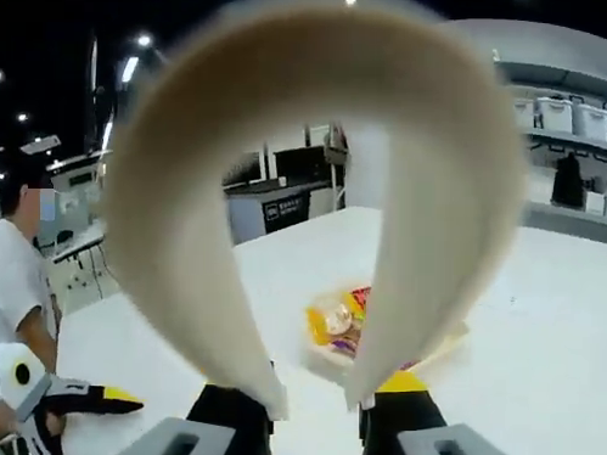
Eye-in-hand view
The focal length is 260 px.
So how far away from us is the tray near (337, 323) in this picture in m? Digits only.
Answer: 0.29
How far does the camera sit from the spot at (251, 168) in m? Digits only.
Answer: 3.05
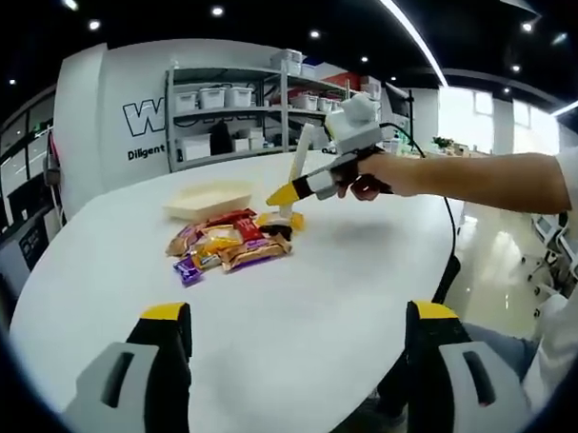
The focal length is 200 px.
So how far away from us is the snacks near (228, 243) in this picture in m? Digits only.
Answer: 0.25
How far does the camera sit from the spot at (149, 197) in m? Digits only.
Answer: 0.55
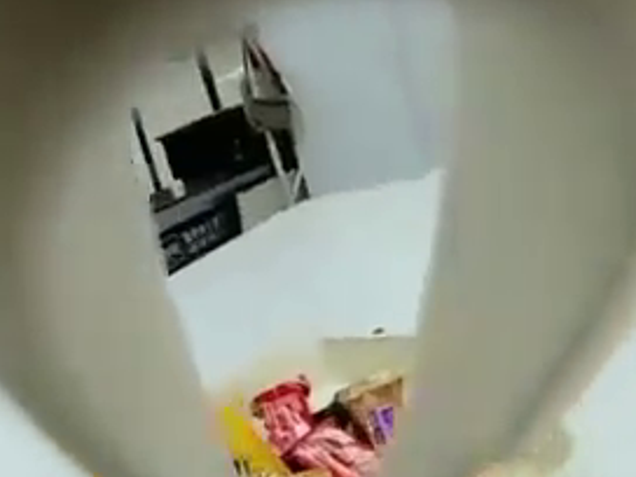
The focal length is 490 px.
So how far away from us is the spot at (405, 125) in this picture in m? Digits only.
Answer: 2.44
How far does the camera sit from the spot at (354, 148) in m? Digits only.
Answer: 2.62
